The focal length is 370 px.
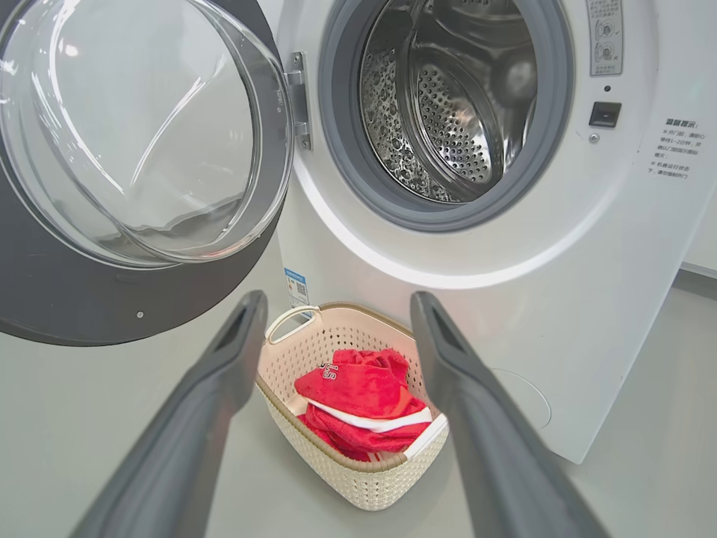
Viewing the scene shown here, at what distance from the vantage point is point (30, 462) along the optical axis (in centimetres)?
51.0

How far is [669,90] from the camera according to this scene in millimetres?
313

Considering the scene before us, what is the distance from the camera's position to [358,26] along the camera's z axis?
468 millimetres

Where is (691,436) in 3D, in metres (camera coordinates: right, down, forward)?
(0.505, 0.253, 0.566)

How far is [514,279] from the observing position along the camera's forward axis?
1.503 feet

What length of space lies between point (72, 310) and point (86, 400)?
17.39 inches

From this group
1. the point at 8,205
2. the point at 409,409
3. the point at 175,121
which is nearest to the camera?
the point at 8,205

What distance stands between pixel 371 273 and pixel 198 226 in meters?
0.28

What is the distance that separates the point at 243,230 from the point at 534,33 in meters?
0.35

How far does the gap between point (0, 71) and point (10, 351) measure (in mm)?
795

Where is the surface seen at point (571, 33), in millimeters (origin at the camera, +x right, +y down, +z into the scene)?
(189, -210, 355)

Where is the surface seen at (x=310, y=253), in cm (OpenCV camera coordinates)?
(-8.8, -2.8, 66.1)

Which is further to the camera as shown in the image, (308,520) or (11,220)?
(308,520)

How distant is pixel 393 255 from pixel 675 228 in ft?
1.03

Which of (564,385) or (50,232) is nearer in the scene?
(50,232)

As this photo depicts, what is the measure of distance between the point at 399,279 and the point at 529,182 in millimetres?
208

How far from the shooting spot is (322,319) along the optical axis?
2.079 ft

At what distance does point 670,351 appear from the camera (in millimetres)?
727

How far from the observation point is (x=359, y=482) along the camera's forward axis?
1.377 ft

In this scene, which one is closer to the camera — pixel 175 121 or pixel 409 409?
pixel 175 121

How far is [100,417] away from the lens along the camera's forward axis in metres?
0.59

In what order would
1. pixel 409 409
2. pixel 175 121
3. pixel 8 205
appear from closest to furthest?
pixel 8 205, pixel 175 121, pixel 409 409

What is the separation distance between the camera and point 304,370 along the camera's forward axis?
0.62 metres
